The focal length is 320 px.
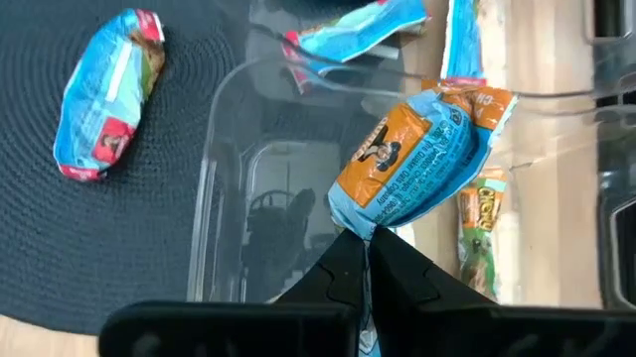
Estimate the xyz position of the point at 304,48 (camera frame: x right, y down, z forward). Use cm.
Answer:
(-1.2, -9.5, 22.8)

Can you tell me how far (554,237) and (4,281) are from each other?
40.8 centimetres

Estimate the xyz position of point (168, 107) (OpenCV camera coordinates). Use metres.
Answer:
(-0.110, -0.054, 0.231)

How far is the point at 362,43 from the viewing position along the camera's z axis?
23.3 centimetres

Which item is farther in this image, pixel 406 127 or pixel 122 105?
pixel 122 105

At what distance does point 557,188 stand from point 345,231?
282mm

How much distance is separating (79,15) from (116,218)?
0.15 meters

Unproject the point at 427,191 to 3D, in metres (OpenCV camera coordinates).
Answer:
(0.031, 0.003, 0.094)

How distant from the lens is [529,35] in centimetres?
30.4

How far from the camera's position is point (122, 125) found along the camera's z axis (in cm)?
20.8

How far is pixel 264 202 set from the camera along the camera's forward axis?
231mm

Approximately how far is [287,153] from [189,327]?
0.21 meters

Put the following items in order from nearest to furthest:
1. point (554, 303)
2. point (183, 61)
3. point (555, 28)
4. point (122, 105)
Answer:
point (122, 105)
point (183, 61)
point (554, 303)
point (555, 28)

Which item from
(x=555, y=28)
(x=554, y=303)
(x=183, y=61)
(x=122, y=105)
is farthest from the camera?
(x=555, y=28)

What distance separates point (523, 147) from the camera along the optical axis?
0.29 metres

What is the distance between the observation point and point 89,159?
19.6 cm

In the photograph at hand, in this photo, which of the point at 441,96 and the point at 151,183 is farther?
the point at 151,183

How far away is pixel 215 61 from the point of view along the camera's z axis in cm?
24.1

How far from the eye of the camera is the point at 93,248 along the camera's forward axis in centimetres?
20.9

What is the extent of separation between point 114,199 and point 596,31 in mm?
462

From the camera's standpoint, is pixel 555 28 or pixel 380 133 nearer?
pixel 380 133

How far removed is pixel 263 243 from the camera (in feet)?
0.75

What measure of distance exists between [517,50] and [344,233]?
11.96 inches
